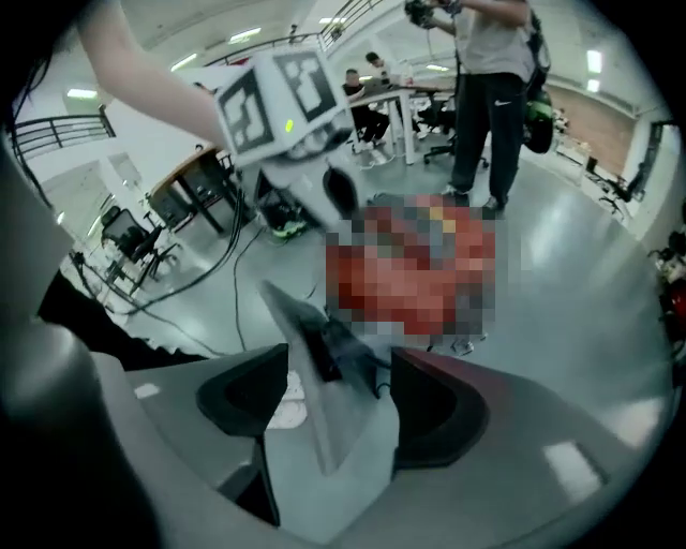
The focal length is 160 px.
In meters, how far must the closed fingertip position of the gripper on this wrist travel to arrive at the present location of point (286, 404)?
0.476

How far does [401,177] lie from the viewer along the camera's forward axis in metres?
1.232

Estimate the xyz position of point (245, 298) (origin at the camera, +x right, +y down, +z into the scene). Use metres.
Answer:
(-0.489, 0.154, 0.750)

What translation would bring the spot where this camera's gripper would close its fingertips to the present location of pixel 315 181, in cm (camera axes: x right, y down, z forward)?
(-1.7, -13.2, 2.9)

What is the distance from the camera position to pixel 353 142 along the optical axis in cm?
233.2

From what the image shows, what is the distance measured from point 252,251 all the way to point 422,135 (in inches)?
118.16

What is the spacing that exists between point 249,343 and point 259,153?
2.322ft

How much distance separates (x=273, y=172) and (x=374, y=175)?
60.02 inches

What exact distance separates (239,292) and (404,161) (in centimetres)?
188.6

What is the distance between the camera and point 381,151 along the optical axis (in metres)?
1.905

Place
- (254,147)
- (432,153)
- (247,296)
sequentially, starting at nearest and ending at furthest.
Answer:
(254,147) → (247,296) → (432,153)

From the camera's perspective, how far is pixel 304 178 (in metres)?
0.132

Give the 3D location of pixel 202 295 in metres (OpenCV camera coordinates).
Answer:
(-0.911, 0.176, 0.856)

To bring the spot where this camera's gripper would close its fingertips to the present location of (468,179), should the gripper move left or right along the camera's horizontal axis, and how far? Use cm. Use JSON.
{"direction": "right", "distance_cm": 73.8}

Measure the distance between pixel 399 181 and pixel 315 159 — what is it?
131.9 centimetres

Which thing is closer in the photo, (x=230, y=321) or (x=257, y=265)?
(x=230, y=321)

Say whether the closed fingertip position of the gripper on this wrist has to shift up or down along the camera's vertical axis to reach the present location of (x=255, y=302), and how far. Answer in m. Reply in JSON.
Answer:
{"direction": "down", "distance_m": 0.113}

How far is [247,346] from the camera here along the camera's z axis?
580 mm

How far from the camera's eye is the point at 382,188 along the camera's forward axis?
46.68 inches

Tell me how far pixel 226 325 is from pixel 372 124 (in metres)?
2.878

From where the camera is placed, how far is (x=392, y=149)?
1.869 metres

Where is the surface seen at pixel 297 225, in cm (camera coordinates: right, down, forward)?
(-25.9, -25.2, 91.4)

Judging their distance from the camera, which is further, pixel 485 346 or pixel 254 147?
pixel 485 346

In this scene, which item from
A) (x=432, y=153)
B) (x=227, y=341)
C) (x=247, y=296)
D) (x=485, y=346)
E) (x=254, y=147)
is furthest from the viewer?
(x=432, y=153)

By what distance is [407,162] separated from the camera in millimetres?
1353

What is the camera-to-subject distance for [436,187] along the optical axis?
1.044 meters

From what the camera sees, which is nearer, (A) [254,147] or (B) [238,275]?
(A) [254,147]
